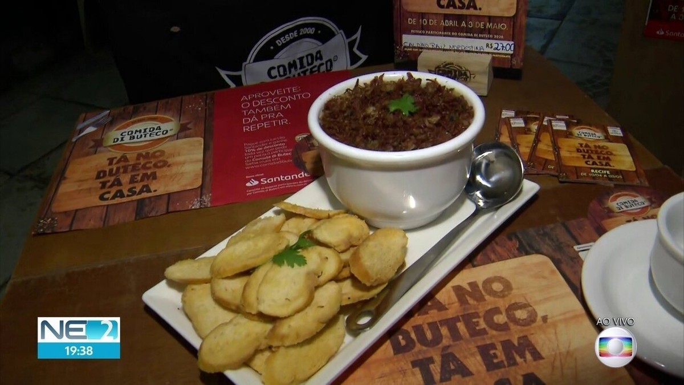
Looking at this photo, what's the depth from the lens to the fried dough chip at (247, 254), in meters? about 0.591 m
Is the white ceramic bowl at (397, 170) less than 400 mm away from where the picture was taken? no
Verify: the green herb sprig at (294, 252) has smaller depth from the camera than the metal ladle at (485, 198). yes
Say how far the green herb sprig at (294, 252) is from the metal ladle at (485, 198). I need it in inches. about 8.8 in
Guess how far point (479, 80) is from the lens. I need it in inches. about 35.7 in
